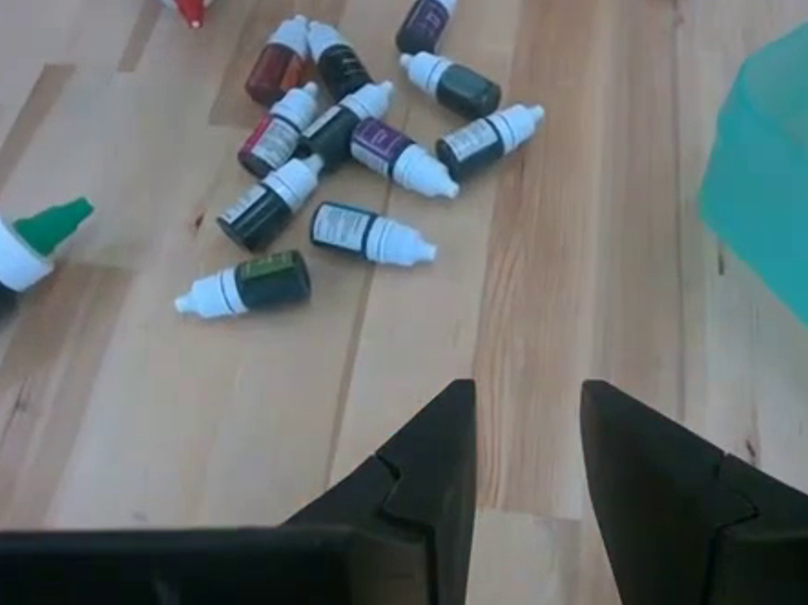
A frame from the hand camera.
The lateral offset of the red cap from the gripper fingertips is 5.5 inches to the left.
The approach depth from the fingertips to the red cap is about 7.9 inches.
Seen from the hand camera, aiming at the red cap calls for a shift up.
